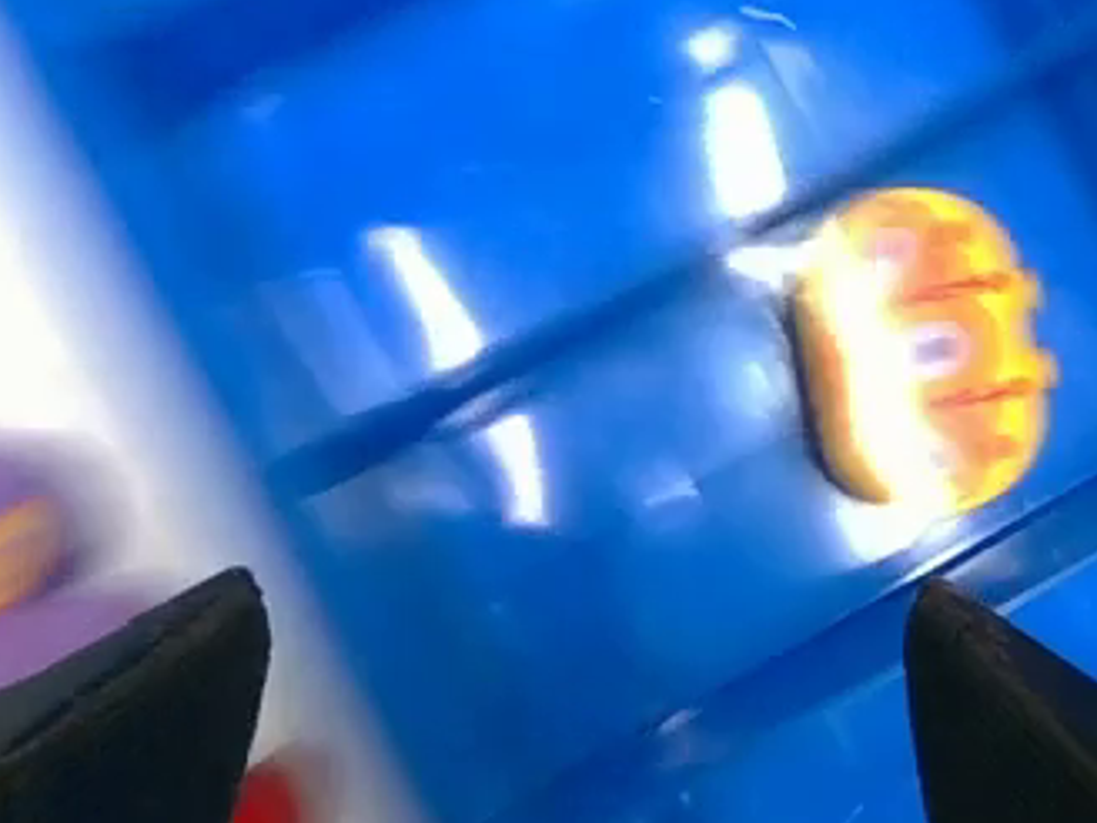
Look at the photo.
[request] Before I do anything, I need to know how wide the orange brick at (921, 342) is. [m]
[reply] 0.049 meters.
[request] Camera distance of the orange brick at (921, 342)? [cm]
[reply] 26.1 centimeters.
